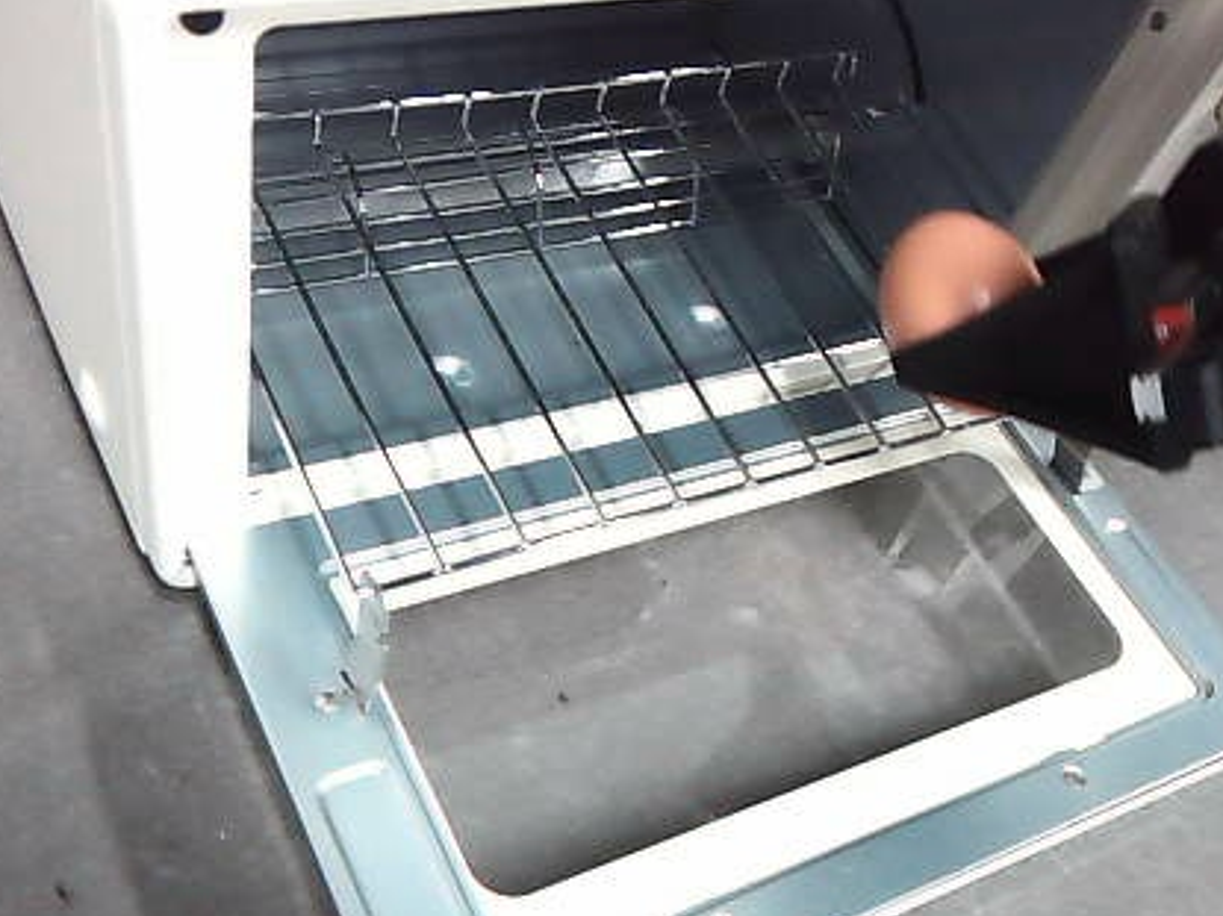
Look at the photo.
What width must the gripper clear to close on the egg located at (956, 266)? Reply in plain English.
1.6 inches, roughly.
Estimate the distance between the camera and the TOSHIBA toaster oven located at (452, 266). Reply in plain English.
Roughly 18.7 inches from the viewpoint.
